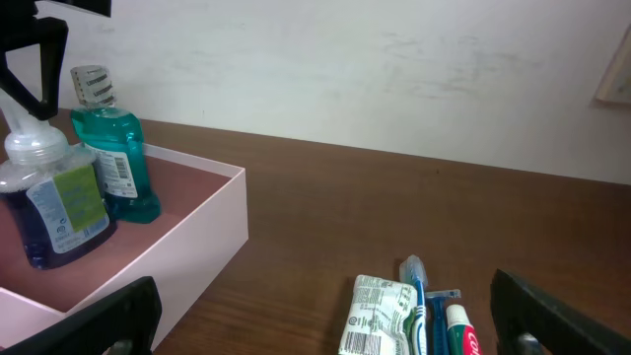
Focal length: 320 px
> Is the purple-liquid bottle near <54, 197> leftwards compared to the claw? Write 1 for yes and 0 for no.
1
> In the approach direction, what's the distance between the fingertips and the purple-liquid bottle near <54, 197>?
6.7 inches.
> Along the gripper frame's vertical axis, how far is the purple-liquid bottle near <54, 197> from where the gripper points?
2.4 inches down.
